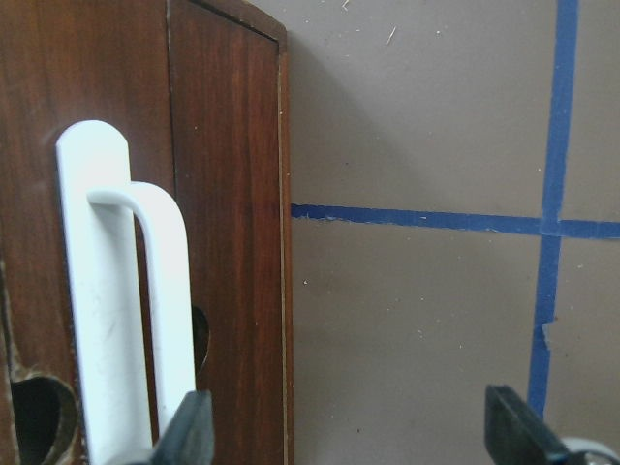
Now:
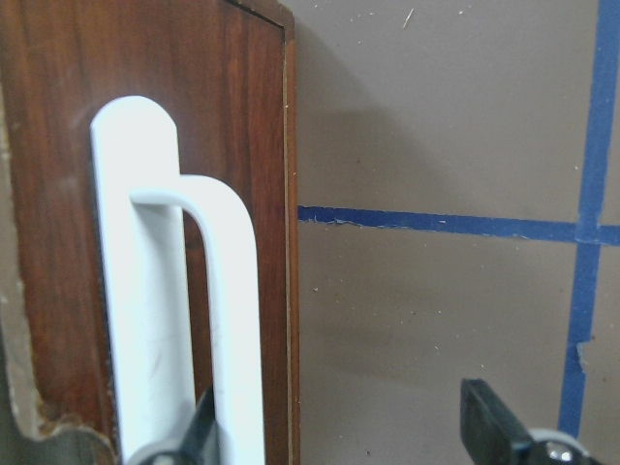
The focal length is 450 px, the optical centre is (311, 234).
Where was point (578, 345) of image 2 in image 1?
[544, 325]
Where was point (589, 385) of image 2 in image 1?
[553, 360]
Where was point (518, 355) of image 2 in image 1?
[491, 335]
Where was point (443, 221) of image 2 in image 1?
[424, 217]
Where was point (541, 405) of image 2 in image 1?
[511, 380]
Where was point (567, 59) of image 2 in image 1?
[531, 74]
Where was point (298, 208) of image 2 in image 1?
[292, 206]
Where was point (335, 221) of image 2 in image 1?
[326, 218]
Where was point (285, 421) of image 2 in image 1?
[281, 404]
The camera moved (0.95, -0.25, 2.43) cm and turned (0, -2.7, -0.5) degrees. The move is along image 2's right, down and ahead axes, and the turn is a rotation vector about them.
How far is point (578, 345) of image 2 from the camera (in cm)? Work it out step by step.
Same point in image 1: (544, 325)
Lens distortion: small
Without the rotation = (544, 325) rotated by (0, 2.7, 0.5) degrees = (571, 330)
Shift in y = 330 − 345 = -15 px
Pixels from centre = 330 − 234 = 96 px
Depth = (focal length × move down − pixels from centre × move ahead) ÷ shift = (450 × (-0.25) − 96 × 2.43) ÷ (-15) = (-112.5 − 233.28) ÷ (-15) = -345.78 ÷ (-15) = 23.1 cm
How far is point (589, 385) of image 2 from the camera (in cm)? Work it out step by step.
Same point in image 1: (553, 360)
Lens distortion: small
Without the rotation = (553, 360) rotated by (0, 2.7, 0.5) degrees = (580, 366)
Shift in y = 366 − 385 = -19 px
Pixels from centre = 366 − 234 = 132 px
Depth = (focal length × move down − pixels from centre × move ahead) ÷ shift = (450 × (-0.25) − 132 × 2.43) ÷ (-19) = (-112.5 − 320.76) ÷ (-19) = -433.26 ÷ (-19) = 22.8 cm
